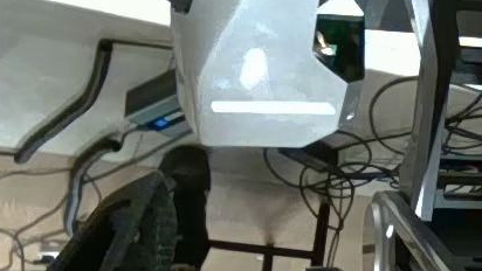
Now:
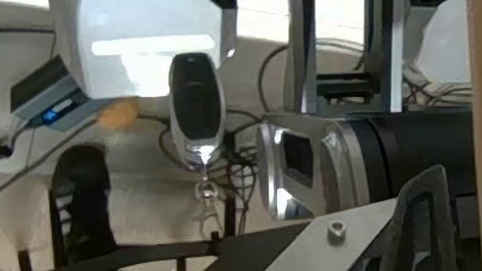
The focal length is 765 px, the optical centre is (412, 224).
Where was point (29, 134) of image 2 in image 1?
[139, 134]
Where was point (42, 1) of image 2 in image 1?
[167, 20]
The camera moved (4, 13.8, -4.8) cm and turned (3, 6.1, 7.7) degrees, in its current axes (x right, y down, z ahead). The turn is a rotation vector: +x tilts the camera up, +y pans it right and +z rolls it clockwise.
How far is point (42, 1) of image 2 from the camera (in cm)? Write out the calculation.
Same point in image 1: (167, 20)
Lens distortion: small
Without the rotation = (167, 20) rotated by (-3, -6.1, -7.7) degrees = (54, 96)
Disparity in y = 96 - 1 = 95 px
Pixels from centre = 96 - 224 = -128 px
Depth = (focal length * move down - pixels from centre * move ahead) / disparity = (765 * 13.8 - (-128) * (-4.8)) / 95 = (10557 - 614.4) / 95 = 9942.6 / 95 = 104.7 cm
